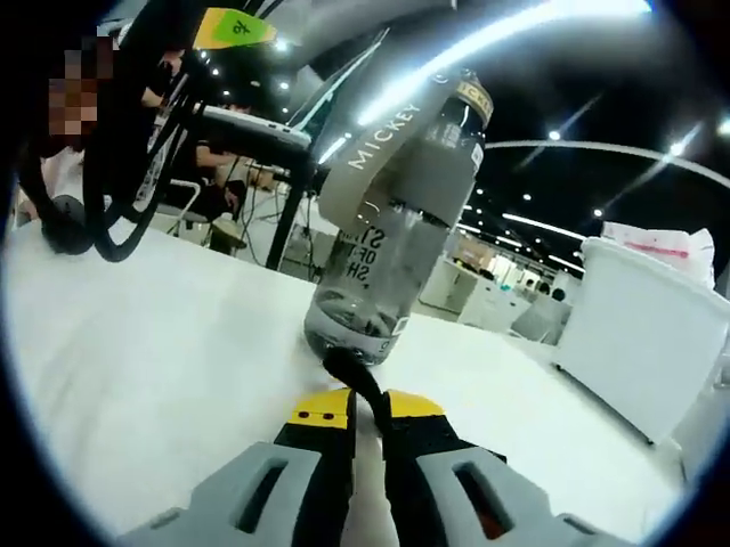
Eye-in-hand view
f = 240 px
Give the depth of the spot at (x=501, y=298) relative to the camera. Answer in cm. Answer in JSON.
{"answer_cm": 232.9}
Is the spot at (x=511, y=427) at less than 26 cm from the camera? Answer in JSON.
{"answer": true}
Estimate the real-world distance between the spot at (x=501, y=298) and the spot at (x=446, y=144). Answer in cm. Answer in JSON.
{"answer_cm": 258.3}
